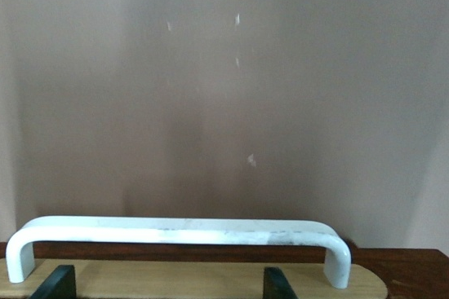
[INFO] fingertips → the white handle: 2 inches
